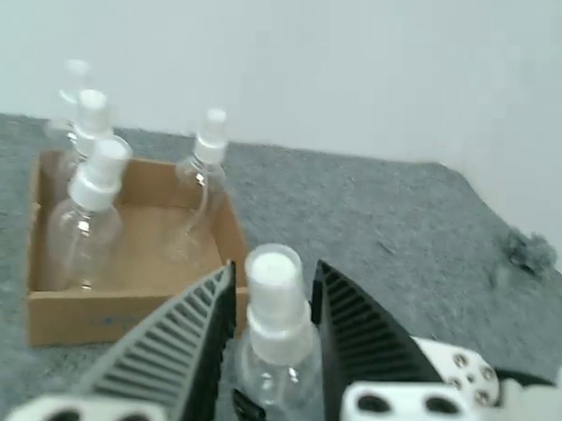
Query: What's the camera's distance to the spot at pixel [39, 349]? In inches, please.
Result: 10 in
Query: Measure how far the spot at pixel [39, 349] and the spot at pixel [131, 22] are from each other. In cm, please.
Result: 32 cm
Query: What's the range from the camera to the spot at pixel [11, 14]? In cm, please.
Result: 38 cm
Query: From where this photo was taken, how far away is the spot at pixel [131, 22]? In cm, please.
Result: 42 cm
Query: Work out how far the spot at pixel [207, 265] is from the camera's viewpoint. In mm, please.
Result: 361 mm
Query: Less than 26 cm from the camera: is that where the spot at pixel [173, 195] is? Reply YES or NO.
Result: NO
